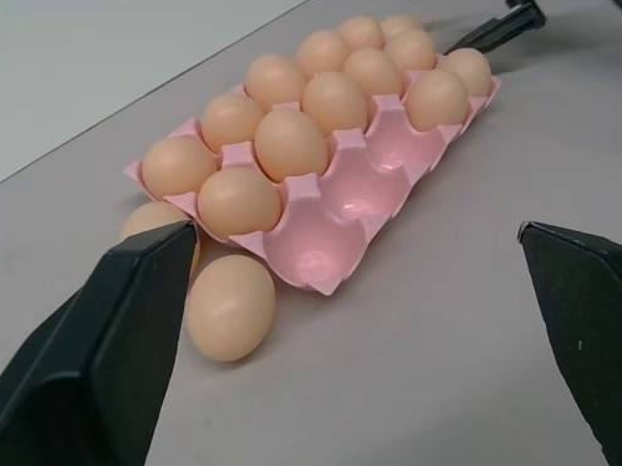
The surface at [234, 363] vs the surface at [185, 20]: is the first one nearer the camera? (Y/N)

Y

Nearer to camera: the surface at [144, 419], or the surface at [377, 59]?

the surface at [144, 419]

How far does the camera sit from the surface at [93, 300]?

around 2.7 inches

